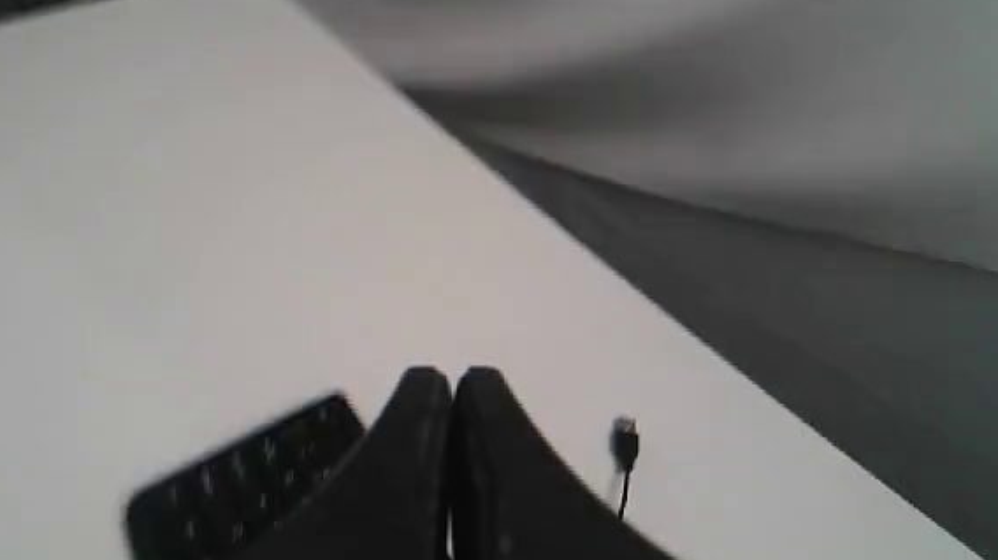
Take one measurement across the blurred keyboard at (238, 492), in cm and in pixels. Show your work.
Real size ≈ 14.6 cm
Edge pixels: (130, 554), (360, 423)
Size in the image = sqrt((360 - 130)^2 + (554 - 423)^2) = 265 px
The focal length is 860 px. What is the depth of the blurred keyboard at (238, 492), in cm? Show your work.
Depth = focal length * real size / size in the image = 860 * 14.6 / 265 = 47.4 cm
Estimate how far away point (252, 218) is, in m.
0.682
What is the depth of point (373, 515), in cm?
7.7
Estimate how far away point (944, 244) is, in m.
0.670
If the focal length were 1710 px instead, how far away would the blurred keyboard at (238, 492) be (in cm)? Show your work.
Depth = focal length * real size / size in the image = 1710 * 14.6 / 265 = 94.2 cm
